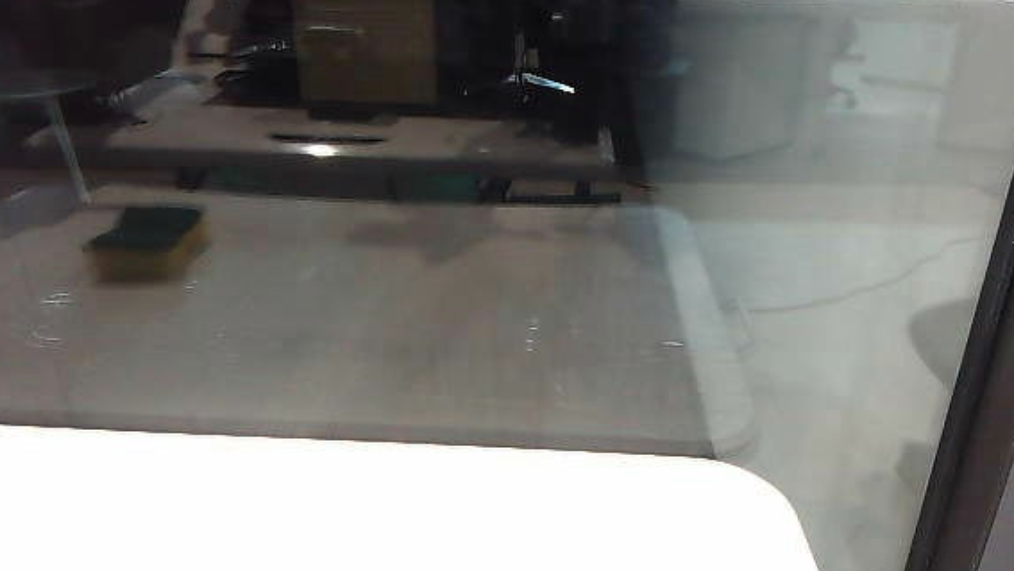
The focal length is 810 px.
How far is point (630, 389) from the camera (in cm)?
47.9
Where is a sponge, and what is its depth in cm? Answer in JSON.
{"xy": [154, 242], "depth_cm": 44.8}
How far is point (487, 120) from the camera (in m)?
0.415
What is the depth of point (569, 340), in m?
0.466
